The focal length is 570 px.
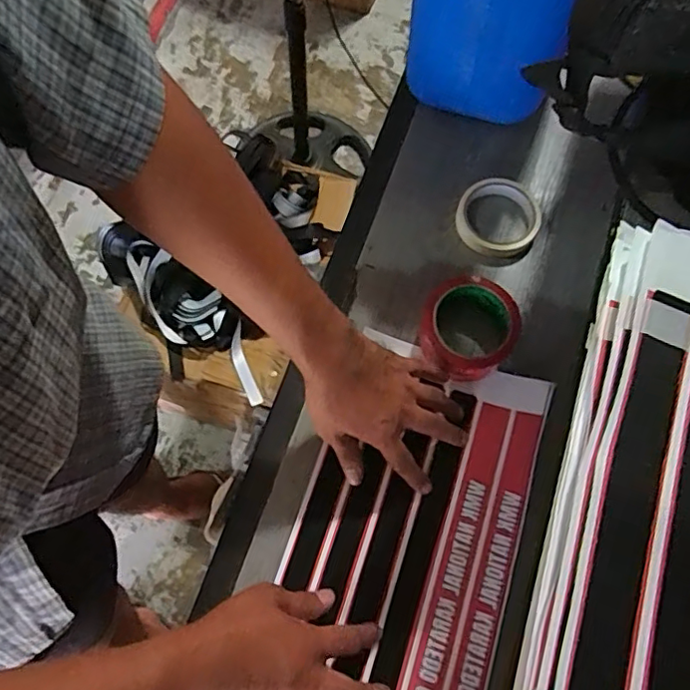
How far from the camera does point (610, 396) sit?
0.880 feet

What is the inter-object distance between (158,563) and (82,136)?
119.7 centimetres

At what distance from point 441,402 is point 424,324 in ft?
0.285

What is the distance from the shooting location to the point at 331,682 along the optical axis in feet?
1.492

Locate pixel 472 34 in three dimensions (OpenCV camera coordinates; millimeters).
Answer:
(144, -351, 641)

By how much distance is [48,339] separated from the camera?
0.339 m

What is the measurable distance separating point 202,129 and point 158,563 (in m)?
1.181

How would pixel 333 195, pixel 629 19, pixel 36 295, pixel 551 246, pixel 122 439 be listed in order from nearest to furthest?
1. pixel 629 19
2. pixel 36 295
3. pixel 122 439
4. pixel 551 246
5. pixel 333 195

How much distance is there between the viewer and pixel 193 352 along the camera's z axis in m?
1.034

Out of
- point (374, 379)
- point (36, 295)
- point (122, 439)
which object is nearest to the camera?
point (36, 295)

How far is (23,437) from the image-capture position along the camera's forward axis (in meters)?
0.334

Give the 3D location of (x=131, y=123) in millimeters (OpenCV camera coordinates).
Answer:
(-123, -128, 326)

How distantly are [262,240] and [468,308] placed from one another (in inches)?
11.06

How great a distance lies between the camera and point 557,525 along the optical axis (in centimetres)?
25.9

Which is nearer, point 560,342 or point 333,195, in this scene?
point 560,342

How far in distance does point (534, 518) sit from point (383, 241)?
342 mm

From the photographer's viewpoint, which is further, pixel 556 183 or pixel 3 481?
pixel 556 183

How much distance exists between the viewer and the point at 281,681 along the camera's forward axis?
428 mm

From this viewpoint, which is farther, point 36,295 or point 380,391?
point 380,391

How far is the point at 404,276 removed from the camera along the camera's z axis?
2.118 feet

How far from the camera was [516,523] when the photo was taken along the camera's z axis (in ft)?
1.792

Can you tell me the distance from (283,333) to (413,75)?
484 mm

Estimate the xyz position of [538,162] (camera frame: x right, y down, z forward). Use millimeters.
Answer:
(233, -220, 682)
